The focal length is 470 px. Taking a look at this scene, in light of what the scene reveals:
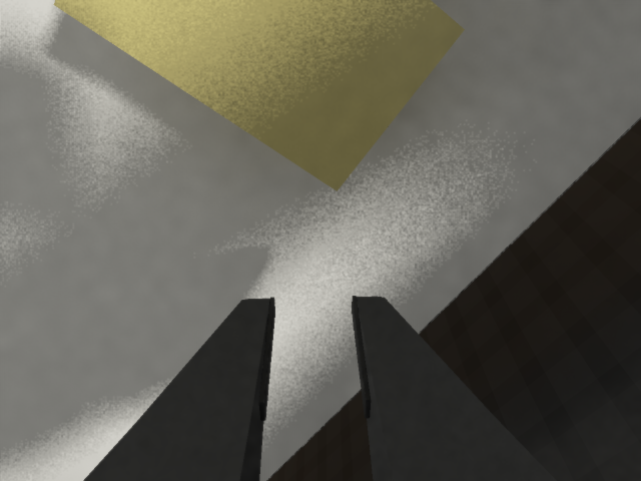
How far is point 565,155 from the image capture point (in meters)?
0.144

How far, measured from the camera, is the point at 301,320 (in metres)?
0.176

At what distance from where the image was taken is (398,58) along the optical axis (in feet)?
0.296

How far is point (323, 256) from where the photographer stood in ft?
0.531

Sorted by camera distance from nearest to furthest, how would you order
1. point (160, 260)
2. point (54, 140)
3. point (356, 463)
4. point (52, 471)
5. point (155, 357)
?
point (54, 140)
point (160, 260)
point (155, 357)
point (52, 471)
point (356, 463)

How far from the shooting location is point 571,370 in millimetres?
168

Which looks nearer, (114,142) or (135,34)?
(135,34)

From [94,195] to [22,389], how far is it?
0.330ft

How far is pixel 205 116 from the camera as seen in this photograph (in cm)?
13.8

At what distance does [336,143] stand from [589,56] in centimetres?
8.3

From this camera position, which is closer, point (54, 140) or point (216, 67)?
point (216, 67)

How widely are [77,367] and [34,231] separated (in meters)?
0.062

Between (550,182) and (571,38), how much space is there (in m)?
0.042

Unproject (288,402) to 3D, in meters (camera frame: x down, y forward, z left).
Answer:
(0.068, 0.198, 0.013)

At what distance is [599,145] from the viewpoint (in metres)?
0.142

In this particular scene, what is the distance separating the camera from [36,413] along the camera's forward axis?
201 millimetres

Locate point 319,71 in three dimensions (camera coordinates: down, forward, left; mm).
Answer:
(-33, 91, 0)
